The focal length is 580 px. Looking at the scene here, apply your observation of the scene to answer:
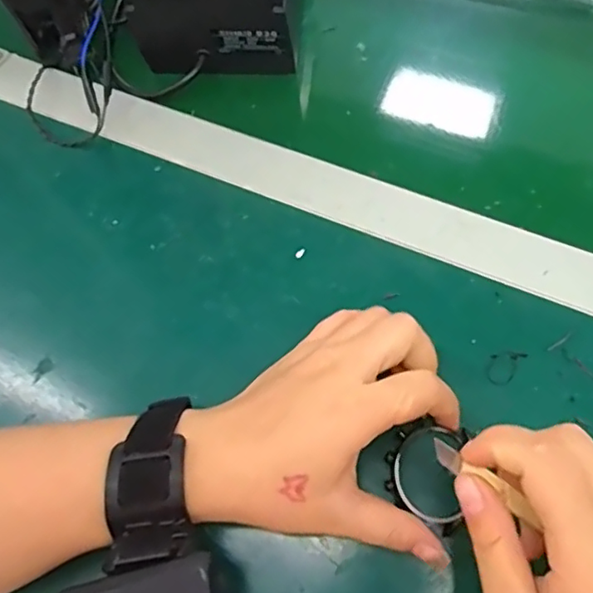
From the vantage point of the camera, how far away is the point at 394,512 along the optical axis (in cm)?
28.5

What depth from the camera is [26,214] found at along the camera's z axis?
16.03 inches

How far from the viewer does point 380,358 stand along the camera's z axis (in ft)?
0.942

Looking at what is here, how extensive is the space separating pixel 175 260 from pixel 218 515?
0.164 metres

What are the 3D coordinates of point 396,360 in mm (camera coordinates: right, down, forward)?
(51, 31, 293)

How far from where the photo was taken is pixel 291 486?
0.273 meters

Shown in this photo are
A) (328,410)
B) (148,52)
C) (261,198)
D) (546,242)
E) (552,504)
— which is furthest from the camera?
(148,52)

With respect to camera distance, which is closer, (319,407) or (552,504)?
(552,504)

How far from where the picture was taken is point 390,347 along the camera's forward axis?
288 mm

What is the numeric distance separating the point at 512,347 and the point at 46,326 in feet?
0.926

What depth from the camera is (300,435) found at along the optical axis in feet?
0.902

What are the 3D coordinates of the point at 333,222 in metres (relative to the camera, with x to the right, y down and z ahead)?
(0.025, -0.049, 0.373)

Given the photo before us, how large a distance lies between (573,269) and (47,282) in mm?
330

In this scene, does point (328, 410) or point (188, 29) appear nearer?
point (328, 410)

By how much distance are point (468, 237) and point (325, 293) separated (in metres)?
0.096

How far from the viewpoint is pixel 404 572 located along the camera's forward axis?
298 mm

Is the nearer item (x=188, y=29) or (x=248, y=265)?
(x=248, y=265)

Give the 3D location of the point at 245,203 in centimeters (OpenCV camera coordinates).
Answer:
(-3.3, -6.4, 38.8)

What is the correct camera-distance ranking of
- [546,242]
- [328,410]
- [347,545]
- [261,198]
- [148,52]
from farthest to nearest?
[148,52] → [261,198] → [546,242] → [347,545] → [328,410]

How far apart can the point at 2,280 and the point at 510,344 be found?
319mm

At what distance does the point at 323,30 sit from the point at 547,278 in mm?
270

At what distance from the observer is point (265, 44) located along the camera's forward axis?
0.409 metres

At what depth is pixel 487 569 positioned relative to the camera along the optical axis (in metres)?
0.235
